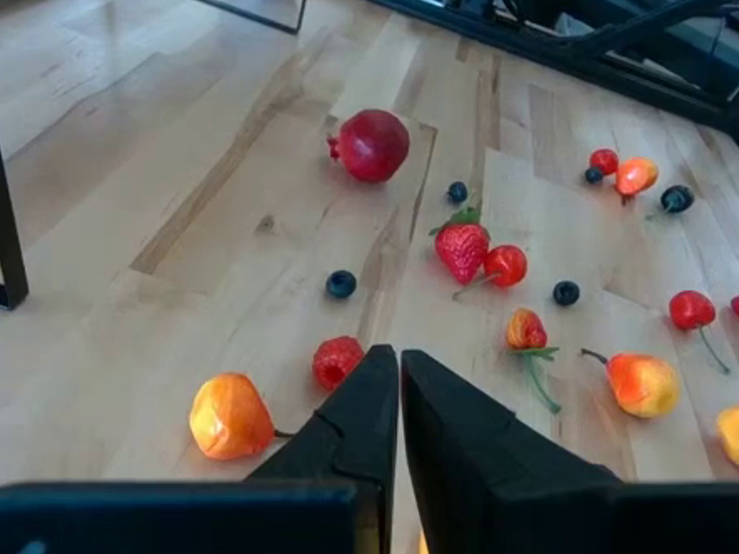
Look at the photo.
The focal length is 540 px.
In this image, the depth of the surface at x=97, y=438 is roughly 8.2in.
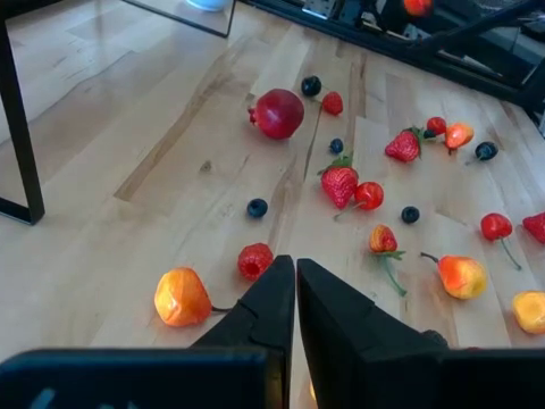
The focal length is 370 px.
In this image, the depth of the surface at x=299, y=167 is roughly 14.4in.
